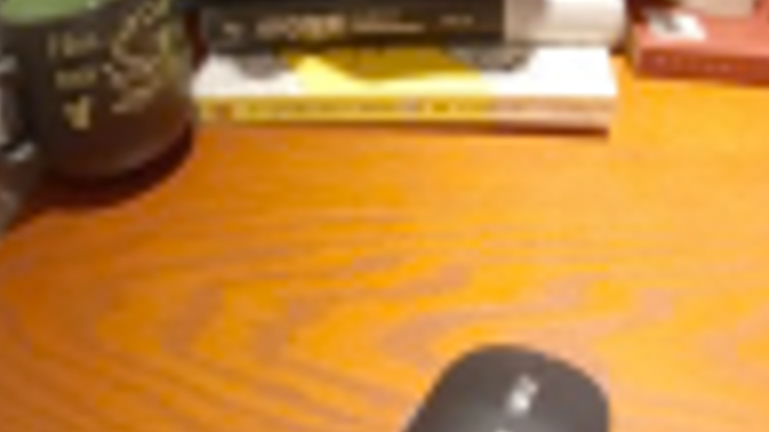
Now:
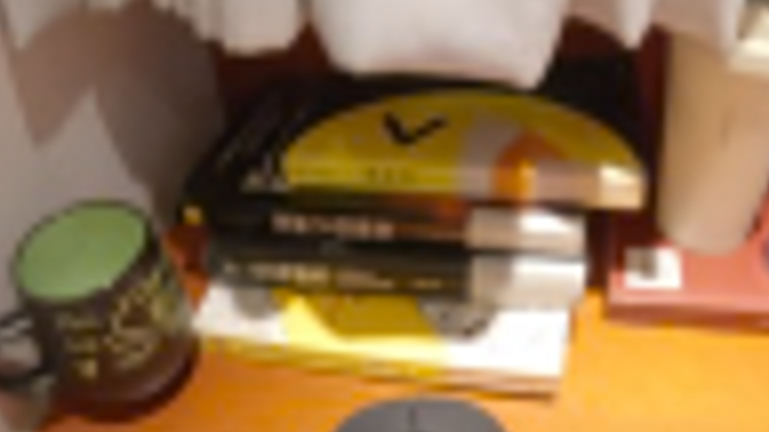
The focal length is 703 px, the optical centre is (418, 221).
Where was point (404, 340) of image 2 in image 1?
[437, 77]
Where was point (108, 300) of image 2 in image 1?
[113, 14]
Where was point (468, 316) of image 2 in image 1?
[504, 54]
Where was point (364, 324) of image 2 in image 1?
[389, 69]
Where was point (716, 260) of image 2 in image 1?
[732, 20]
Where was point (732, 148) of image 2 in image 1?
out of view
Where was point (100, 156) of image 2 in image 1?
out of view
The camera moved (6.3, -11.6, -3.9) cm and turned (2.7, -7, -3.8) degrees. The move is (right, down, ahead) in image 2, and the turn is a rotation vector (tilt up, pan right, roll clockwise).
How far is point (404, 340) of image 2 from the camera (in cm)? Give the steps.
Same point in image 1: (437, 77)
Lens distortion: small
Corrected for the turn = (437, 77) rotated by (-2.7, 7, 3.8) degrees = (532, 114)
Disparity in y = 114 - 340 = -226 px
Pixels from centre = 114 - 221 = -107 px
Depth = (focal length * move down - pixels from centre * move ahead) / disparity = (703 * (-11.6) - (-107) * (-3.9)) / (-226) = (-8154.8 - 417.3) / (-226) = -8572.1 / (-226) = 37.9 cm
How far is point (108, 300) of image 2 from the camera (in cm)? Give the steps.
Same point in image 1: (113, 14)
Lens distortion: too large to triangulate
Depth ≈ 31.5 cm
